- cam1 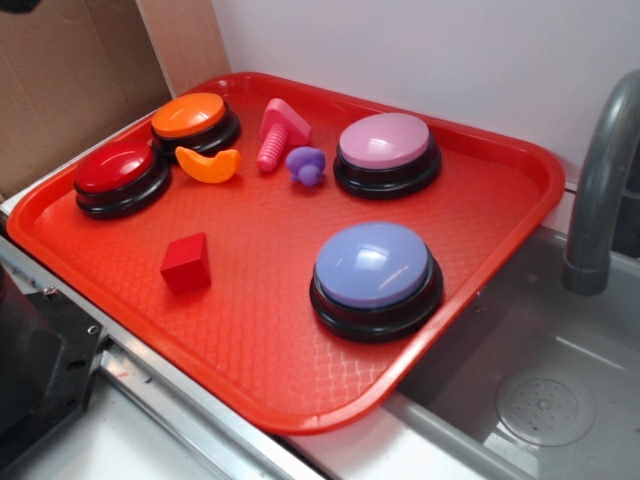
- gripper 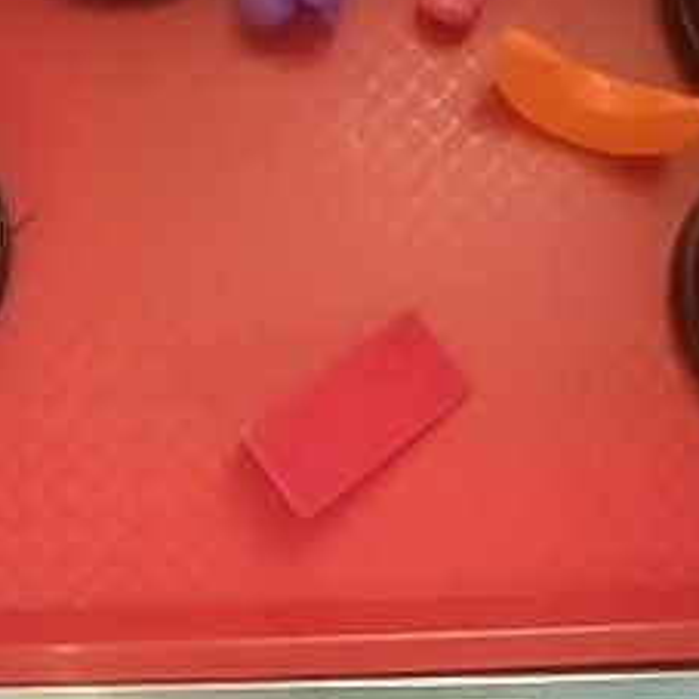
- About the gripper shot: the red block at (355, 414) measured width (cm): 3
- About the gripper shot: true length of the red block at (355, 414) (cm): 6
